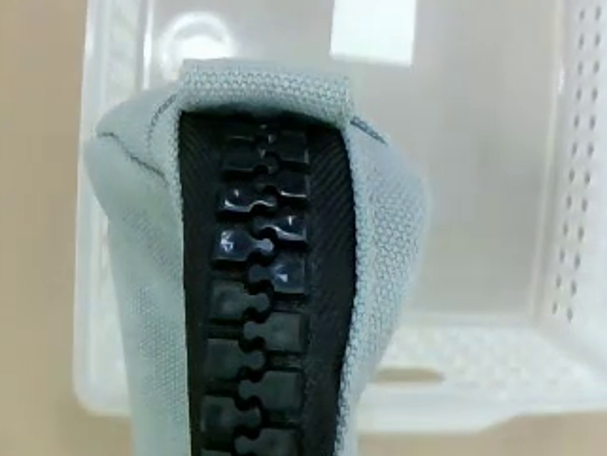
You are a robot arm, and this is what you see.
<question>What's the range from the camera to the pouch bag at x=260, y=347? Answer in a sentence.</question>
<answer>From where the picture was taken, the pouch bag at x=260, y=347 is about 9cm away.</answer>
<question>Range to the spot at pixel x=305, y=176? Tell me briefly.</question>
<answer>The camera depth at the spot at pixel x=305, y=176 is 9cm.</answer>
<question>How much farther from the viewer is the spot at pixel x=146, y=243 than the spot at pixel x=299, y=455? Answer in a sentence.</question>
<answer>Along the optical axis, the spot at pixel x=146, y=243 is offset behind the spot at pixel x=299, y=455 by 4cm.</answer>
